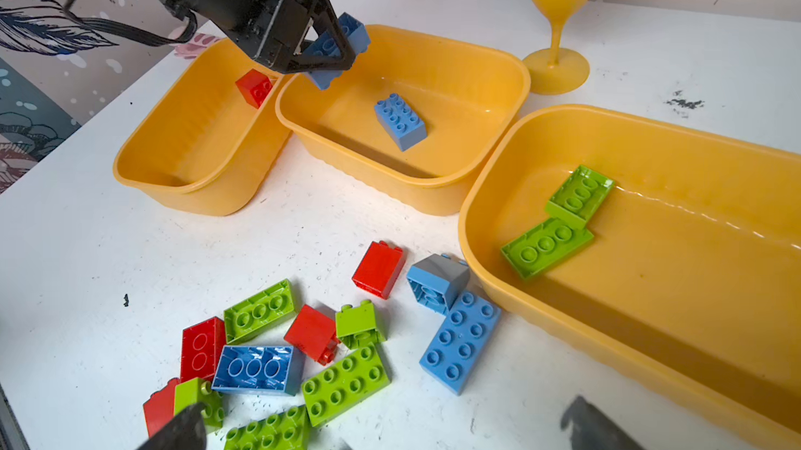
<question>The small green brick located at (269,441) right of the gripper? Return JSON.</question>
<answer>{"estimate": false}</answer>
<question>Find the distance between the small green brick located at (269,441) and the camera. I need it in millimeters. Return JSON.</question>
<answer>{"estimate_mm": 260}</answer>
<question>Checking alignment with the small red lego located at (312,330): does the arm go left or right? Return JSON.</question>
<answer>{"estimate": "left"}</answer>
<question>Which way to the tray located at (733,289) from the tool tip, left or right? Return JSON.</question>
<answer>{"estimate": "right"}</answer>
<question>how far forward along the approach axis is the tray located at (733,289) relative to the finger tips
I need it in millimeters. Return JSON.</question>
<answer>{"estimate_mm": 139}</answer>
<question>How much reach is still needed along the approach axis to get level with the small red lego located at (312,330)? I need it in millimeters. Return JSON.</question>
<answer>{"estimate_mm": 166}</answer>
